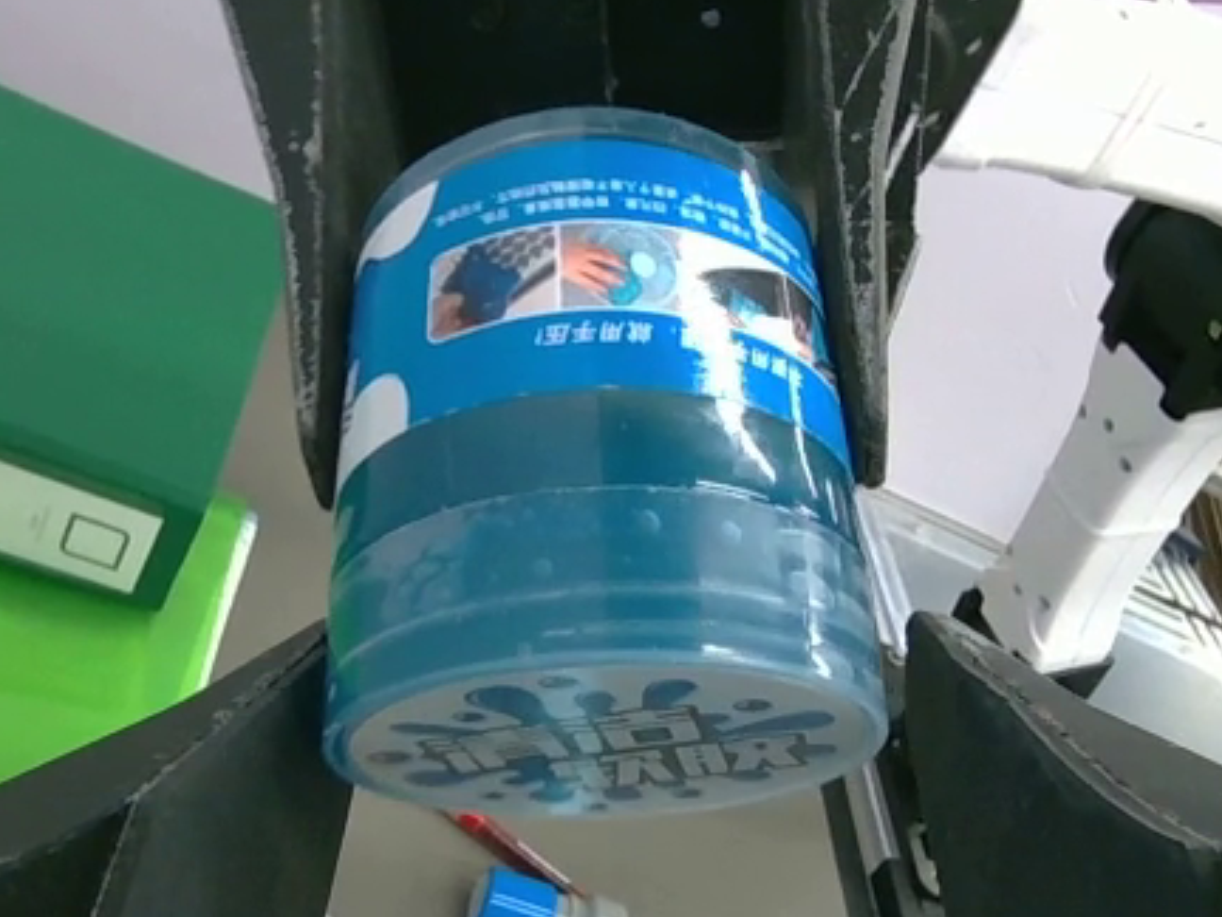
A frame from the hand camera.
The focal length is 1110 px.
the blue jar width: 5.7 cm.
length estimate for the blue jar: 8.9 cm.
the blue jar @ x=603, y=604 / the small blue cylinder @ x=516, y=907 distance: 39.4 cm.
